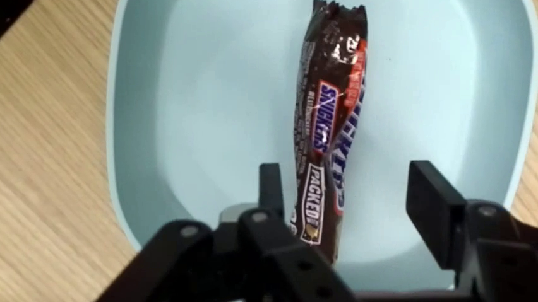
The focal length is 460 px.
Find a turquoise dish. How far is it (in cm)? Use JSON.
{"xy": [226, 75], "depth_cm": 23.2}
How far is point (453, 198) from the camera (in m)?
0.14
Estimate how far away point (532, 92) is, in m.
0.20
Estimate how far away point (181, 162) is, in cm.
24.3
